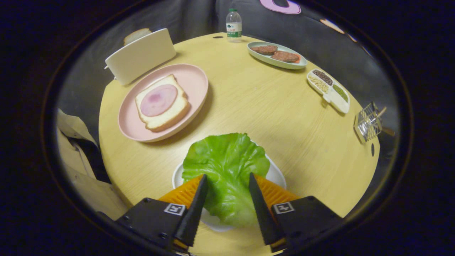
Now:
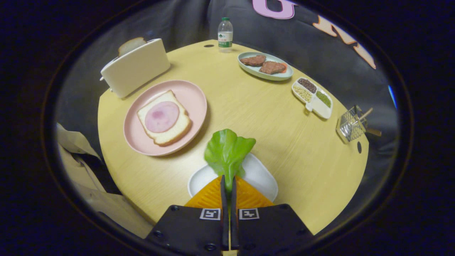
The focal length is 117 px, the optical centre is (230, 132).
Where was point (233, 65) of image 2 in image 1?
[242, 52]
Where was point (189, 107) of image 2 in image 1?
[189, 89]
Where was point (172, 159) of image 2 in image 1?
[166, 146]
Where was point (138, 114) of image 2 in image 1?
[136, 99]
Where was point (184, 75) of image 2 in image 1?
[189, 61]
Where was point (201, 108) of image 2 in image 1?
[202, 90]
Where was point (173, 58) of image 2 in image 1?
[180, 48]
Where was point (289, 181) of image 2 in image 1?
[302, 183]
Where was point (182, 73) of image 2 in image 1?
[188, 60]
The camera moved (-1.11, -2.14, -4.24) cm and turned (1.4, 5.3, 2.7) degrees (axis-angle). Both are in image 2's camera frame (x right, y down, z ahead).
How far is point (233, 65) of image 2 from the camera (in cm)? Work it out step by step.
Same point in image 1: (242, 52)
Lens distortion: too large to triangulate
Depth by eye ≈ 35.4 cm
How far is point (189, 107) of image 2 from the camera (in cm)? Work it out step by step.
Same point in image 1: (189, 89)
Lens distortion: too large to triangulate
Depth by eye ≈ 24.0 cm
